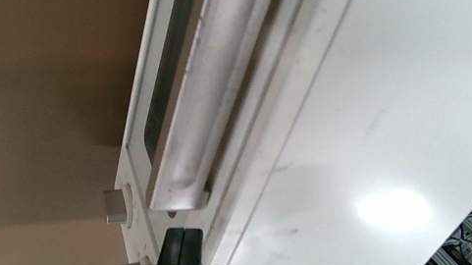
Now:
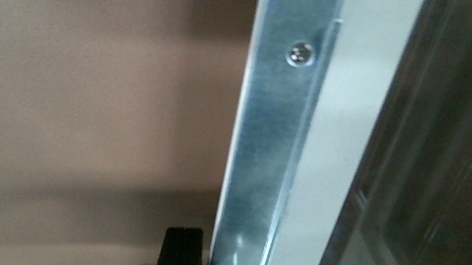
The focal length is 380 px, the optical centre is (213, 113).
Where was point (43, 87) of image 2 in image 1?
out of view
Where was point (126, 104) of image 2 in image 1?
out of view
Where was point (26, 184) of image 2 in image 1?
out of view
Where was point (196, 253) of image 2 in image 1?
on the gripper
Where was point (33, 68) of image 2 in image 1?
out of view
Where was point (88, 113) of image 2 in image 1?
out of view
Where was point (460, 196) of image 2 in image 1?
out of view
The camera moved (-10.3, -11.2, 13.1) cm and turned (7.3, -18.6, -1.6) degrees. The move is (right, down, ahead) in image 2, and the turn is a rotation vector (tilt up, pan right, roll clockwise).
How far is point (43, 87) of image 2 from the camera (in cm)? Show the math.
In image 1: out of view, so can't triangulate
Estimated depth ≈ 12.9 cm
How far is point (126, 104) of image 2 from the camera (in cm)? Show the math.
In image 1: out of view, so can't triangulate
Estimated depth ≈ 13.5 cm
